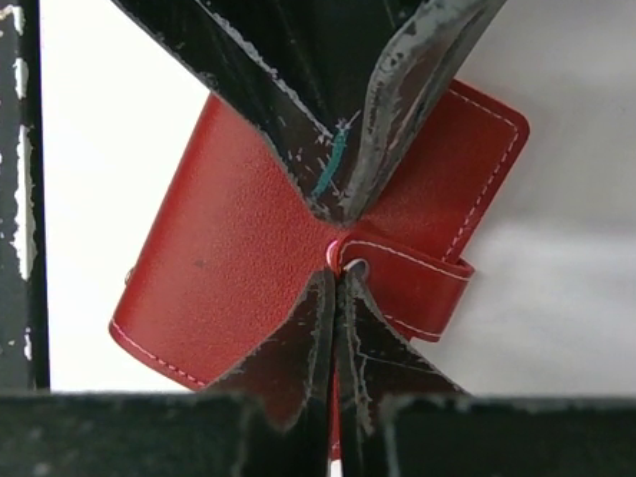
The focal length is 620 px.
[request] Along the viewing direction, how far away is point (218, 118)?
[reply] I'd estimate 0.157 m.
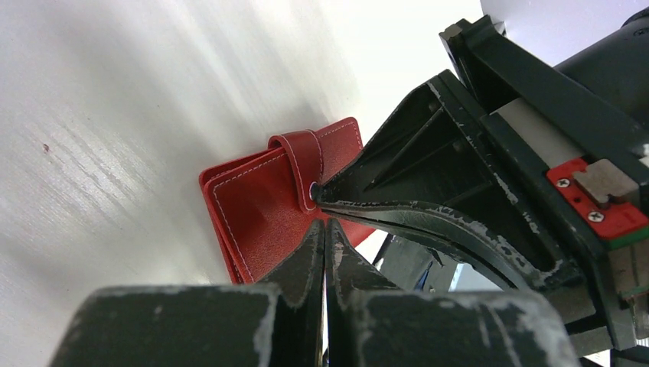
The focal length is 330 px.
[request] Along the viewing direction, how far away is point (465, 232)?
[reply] I'd estimate 0.096 m.
